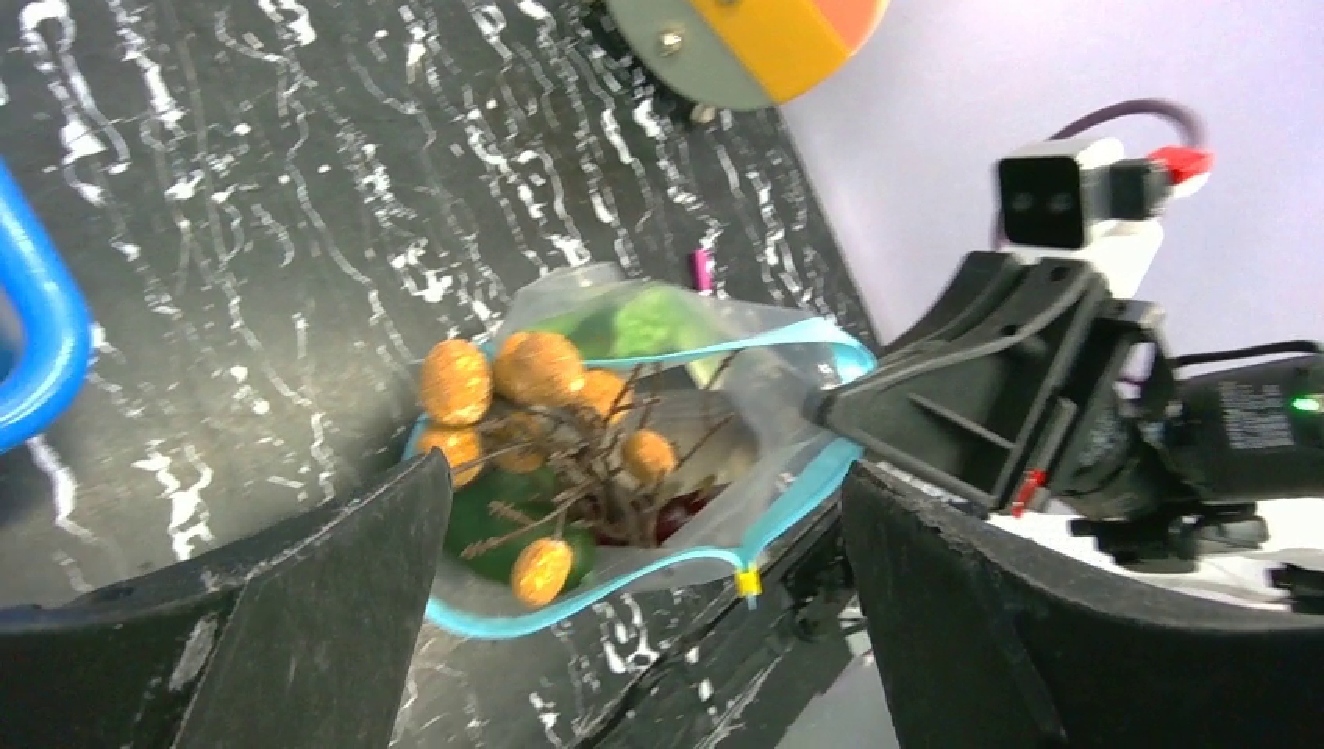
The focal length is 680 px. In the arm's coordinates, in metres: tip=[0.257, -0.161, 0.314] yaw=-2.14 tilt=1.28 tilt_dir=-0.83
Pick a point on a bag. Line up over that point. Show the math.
Bag: pixel (775, 375)
Where the gripper would land: (282, 539)
Gap right in the picture ~ 0.082 m
Gap up in the picture ~ 0.045 m
Picture right, in the arm's axes = (cos(yaw), sin(yaw)) = (cos(-2.14), sin(-2.14)) = (-0.539, -0.842)
Picture up, in the arm's axes = (-sin(yaw), cos(yaw)) = (0.842, -0.539)
Move = gap right * picture right + gap up * picture up = 0.082 * (-0.539, -0.842) + 0.045 * (0.842, -0.539) = (-0.006, -0.093) m
Target = tip + move = (0.257, -0.161) + (-0.006, -0.093) = (0.251, -0.254) m
Length of the move = sqrt((-0.006)**2 + (-0.093)**2) = 0.093 m
Lined up already (within 0.02 m)? 0.093 >= 0.02, so no
